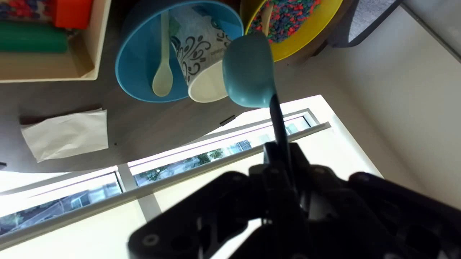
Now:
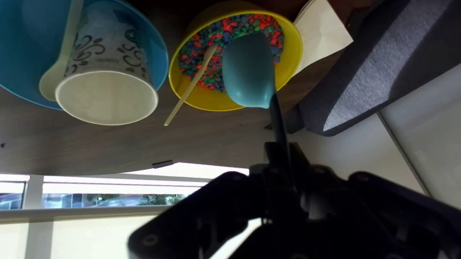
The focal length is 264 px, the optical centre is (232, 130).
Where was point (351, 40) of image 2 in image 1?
out of view
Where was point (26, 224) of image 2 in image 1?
[136, 201]
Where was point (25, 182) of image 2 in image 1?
[115, 172]
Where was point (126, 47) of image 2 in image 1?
[220, 35]
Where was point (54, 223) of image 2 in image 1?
[155, 194]
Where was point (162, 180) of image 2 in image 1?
[217, 136]
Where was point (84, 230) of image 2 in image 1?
[177, 193]
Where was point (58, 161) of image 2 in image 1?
[152, 144]
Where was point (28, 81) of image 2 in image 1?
[144, 86]
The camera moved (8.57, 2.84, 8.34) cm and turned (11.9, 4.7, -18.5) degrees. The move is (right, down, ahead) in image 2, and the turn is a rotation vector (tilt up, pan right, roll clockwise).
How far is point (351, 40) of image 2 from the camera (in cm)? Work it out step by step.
In image 1: out of view, so can't triangulate
Depth ≈ 43.0 cm
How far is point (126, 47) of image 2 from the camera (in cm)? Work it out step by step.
In image 1: (220, 35)
Lens distortion: small
Corrected for the turn = (220, 35) rotated by (-11.9, -4.7, 18.5) degrees = (220, 90)
Disparity in x = 220 − 126 = 94 px
Pixels from centre = 220 − 232 = -12 px
Depth = (focal length × move right − pixels from centre × move ahead) ÷ disparity = (264 × 8.57 − (-12) × 8.34) ÷ 94 = (2262.48 − (-100.08)) ÷ 94 = 2362.56 ÷ 94 = 25.1 cm
